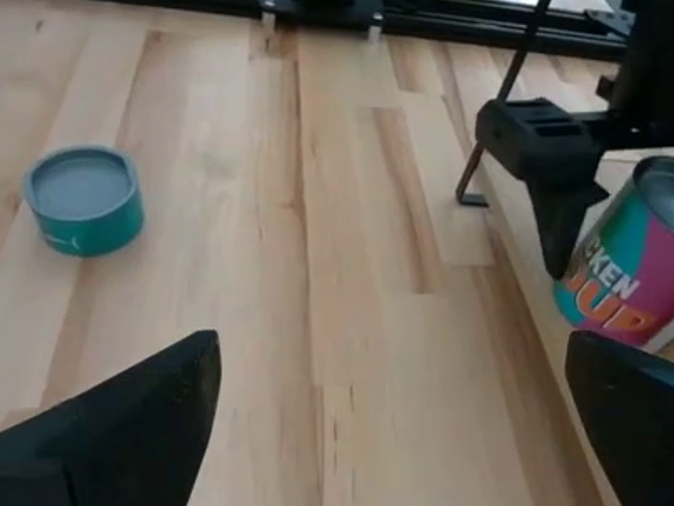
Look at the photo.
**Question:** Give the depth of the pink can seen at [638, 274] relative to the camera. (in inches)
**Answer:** 10.6 inches

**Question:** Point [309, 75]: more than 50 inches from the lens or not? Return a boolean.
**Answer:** false

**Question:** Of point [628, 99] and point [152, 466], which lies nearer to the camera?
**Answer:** point [152, 466]

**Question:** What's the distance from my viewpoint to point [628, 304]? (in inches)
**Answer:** 11.1 inches

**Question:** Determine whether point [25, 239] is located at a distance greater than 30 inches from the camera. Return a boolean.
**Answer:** false

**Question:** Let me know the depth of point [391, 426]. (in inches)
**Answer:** 11.5 inches

